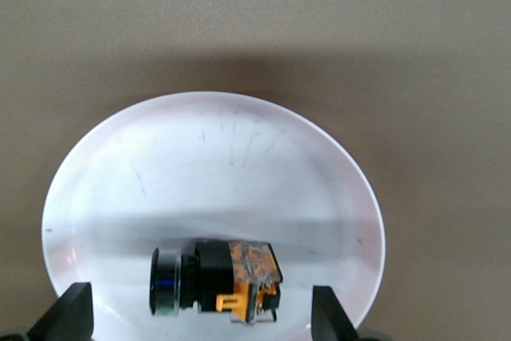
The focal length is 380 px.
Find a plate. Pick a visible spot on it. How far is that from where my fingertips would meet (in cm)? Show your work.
Where the fingertips would meet: pixel (205, 294), depth ~ 16.4 cm
Plate: pixel (184, 168), depth ~ 20.5 cm
Ahead = object depth - fingertip depth = 20.5 - 16.4 = 4.1 cm
Right of the fingertips ~ -1.4 cm
Down from the fingertips ~ -5.4 cm
Distance = sqrt(ahead**2 + right**2 + down**2) = sqrt(4.1**2 + (-1.4)**2 + (-5.4)**2) = 6.9 cm
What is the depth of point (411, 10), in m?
0.174
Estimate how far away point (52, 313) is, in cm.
12.4
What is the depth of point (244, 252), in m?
0.206
